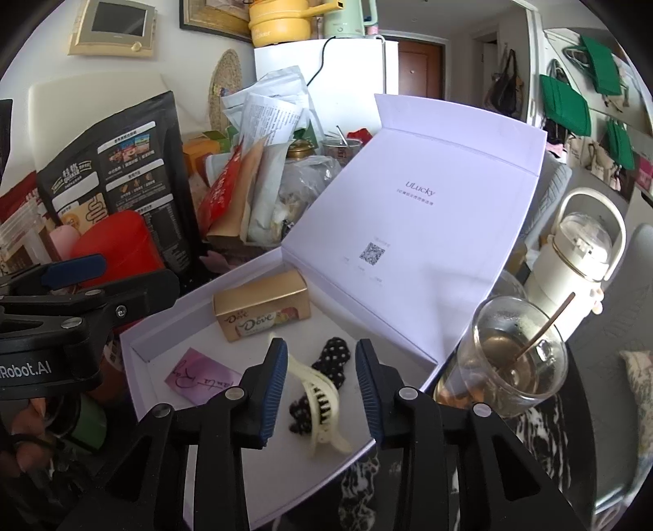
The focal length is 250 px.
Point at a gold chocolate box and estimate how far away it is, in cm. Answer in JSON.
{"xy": [261, 311], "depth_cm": 25.0}
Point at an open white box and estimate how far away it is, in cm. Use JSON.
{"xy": [163, 339], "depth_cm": 24.2}
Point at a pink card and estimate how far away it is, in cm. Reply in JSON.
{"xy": [202, 376], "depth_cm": 21.3}
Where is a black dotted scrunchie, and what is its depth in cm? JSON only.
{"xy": [333, 362], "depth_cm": 22.5}
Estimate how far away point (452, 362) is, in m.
0.17
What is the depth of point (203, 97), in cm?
54.0
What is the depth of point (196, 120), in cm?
48.7
